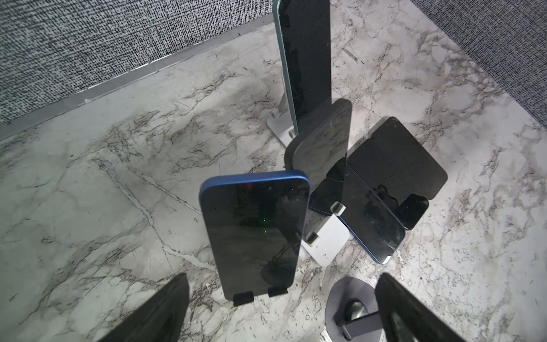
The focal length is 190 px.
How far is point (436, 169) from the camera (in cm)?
34.8
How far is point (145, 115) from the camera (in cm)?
29.6
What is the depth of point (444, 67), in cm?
44.8
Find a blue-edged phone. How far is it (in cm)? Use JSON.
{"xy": [253, 205], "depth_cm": 12.6}
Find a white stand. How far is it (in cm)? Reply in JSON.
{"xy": [325, 245], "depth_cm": 27.5}
